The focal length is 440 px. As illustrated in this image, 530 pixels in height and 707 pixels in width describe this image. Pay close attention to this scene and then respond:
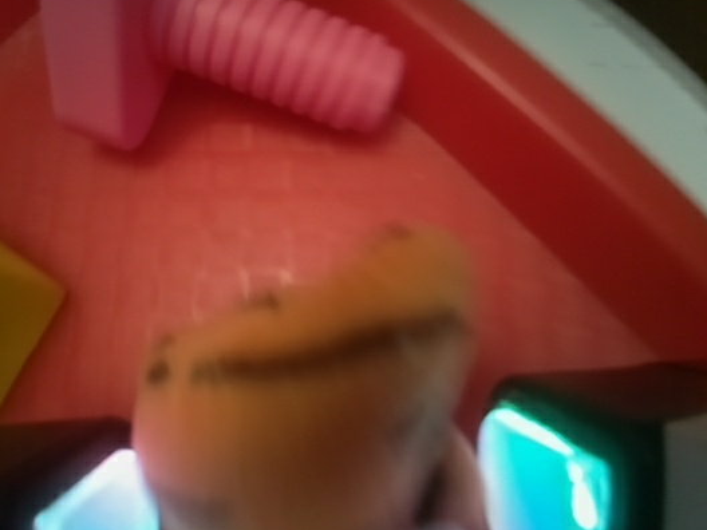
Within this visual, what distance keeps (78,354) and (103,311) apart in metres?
0.01

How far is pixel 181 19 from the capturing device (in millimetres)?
91

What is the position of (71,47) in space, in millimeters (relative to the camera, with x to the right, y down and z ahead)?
(-58, -45, 85)

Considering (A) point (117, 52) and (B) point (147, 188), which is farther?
(B) point (147, 188)

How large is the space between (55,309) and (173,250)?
1.23 inches

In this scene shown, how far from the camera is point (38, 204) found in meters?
0.10

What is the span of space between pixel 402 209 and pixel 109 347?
0.256 feet

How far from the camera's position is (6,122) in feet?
0.35

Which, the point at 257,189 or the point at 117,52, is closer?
the point at 117,52

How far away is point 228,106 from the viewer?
11.2 cm

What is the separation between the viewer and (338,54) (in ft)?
0.31

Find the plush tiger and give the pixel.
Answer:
[304,400]

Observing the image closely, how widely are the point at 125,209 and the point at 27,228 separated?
0.085ft

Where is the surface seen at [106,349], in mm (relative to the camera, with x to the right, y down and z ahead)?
(-58, 20, 99)

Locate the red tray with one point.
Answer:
[478,200]

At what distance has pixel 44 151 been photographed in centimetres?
10.7

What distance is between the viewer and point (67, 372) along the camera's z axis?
0.10 meters

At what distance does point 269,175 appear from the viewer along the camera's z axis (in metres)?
0.11
